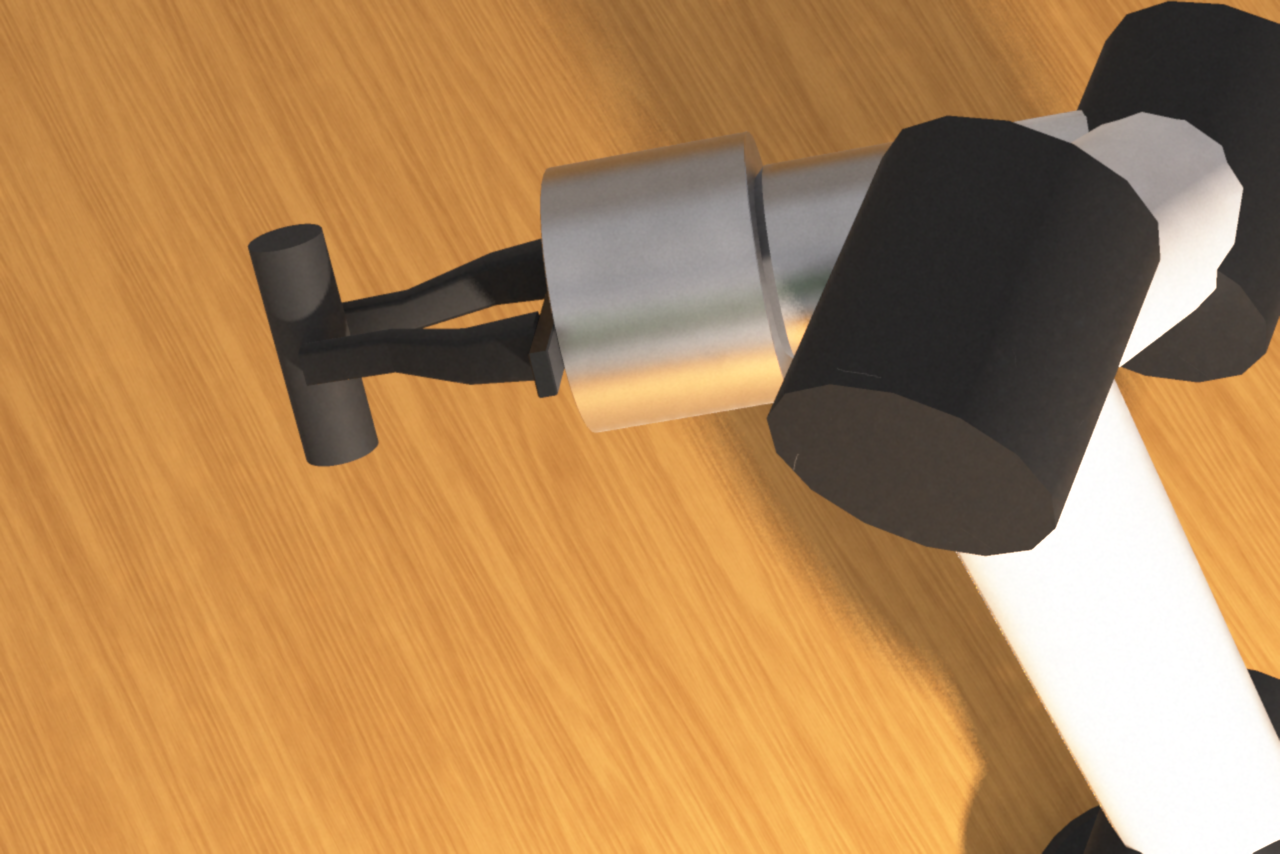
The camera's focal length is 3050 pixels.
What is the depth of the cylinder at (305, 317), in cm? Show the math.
True span ≈ 7.6 cm
Opposite edges: (282, 227), (344, 462)
Span in pixels = √((344 - 282)² + (462 - 227)²) = 243 px
Distance from the camera = focal length × true span / span in pixels = 3050 × 7.6 / 243 = 95.4 cm
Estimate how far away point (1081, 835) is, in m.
1.102
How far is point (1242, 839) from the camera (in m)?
0.946
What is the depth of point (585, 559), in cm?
118.5
